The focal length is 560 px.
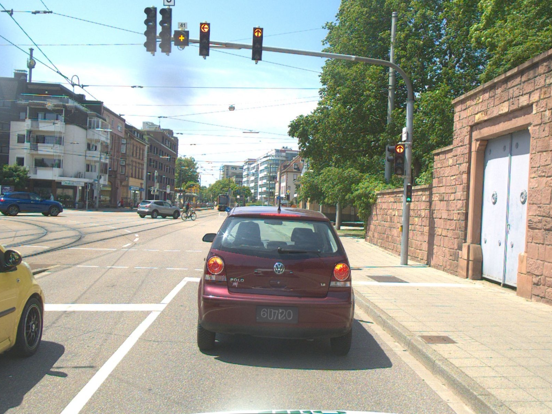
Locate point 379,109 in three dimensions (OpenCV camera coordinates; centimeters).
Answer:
(485, -435, 2607)

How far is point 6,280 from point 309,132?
22.6 meters

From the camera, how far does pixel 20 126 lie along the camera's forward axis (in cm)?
6988

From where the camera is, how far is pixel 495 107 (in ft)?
36.4

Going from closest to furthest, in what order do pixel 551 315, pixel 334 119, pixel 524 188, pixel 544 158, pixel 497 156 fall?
pixel 551 315 → pixel 544 158 → pixel 524 188 → pixel 497 156 → pixel 334 119

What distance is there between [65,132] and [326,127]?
52735 millimetres

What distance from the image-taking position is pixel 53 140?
70542 mm

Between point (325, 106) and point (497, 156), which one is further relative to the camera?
point (325, 106)

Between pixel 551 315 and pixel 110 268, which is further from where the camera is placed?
pixel 110 268

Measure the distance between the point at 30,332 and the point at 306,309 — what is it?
8.65 feet

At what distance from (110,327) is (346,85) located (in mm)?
19142

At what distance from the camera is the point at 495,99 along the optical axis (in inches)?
440

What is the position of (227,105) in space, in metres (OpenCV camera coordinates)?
(-3.66, -7.39, 42.44)

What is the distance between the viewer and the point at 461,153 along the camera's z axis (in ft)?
42.3

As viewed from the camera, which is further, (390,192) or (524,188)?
(390,192)

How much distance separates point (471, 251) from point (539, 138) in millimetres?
3415

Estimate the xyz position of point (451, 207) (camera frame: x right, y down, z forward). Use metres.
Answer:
(4.21, 0.00, 13.40)

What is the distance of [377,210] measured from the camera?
71.5 ft

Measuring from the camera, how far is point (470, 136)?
12376 mm

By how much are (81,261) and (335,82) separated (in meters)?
14.9

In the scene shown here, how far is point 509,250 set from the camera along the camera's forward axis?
1087 cm

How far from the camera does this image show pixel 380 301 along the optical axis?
869cm

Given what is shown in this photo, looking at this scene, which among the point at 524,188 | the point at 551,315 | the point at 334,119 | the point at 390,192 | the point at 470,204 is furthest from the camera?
the point at 334,119
